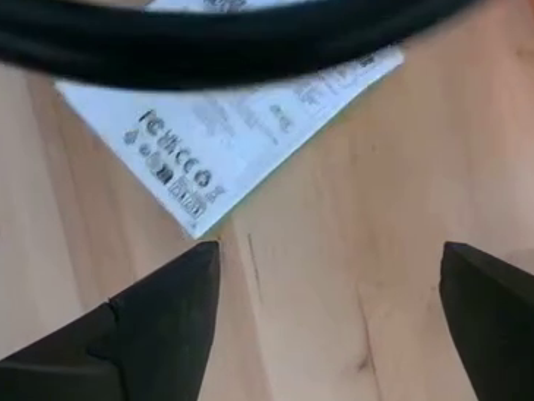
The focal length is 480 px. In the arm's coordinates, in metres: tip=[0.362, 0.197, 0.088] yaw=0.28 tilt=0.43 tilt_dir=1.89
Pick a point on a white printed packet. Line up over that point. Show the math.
White printed packet: pixel (201, 142)
Where the gripper would land: (324, 247)
Offset right in the picture ≈ -0.050 m
Offset up in the picture ≈ 0.043 m
Picture right, in the arm's axes = (cos(yaw), sin(yaw)) = (cos(0.28), sin(0.28)) = (0.961, 0.276)
Picture up, in the arm's axes = (-sin(yaw), cos(yaw)) = (-0.276, 0.961)
Move = offset right * picture right + offset up * picture up = -0.050 * (0.961, 0.276) + 0.043 * (-0.276, 0.961) = (-0.060, 0.028) m
Target = tip + move = (0.362, 0.197) + (-0.060, 0.028) = (0.302, 0.225) m
Length of the move = sqrt((-0.060)^2 + 0.028^2) = 0.066 m
Lined up before the move (within 0.02 m)? 0.066 >= 0.02, so no
